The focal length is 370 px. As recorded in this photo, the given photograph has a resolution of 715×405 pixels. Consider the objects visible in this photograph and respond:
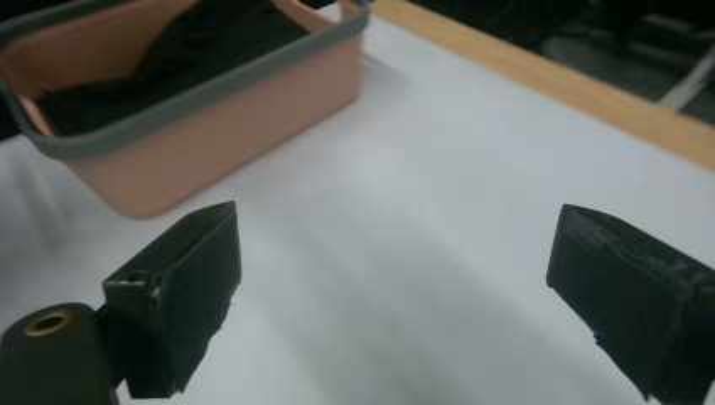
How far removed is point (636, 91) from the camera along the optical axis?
1.37m

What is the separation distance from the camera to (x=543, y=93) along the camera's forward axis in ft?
1.31

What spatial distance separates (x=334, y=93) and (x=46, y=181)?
25.8 cm

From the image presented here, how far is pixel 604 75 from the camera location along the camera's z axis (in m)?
1.44

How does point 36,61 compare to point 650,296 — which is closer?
point 650,296

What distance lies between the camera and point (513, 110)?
1.154ft

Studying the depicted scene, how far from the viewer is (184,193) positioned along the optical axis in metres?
0.28

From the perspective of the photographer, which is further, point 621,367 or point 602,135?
point 602,135

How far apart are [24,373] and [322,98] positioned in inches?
11.80

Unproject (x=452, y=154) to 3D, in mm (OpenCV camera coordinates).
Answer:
(83, -41, 317)

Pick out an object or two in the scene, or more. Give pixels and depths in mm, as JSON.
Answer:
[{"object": "basket", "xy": [220, 127], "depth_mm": 265}]

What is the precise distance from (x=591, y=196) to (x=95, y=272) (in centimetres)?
37.1

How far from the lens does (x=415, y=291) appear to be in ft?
0.79

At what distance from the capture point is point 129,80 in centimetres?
33.7

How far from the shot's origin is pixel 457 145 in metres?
0.32

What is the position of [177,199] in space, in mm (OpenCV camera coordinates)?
(-138, -2, 282)

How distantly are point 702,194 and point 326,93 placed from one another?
0.31m

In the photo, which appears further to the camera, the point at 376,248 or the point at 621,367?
the point at 376,248
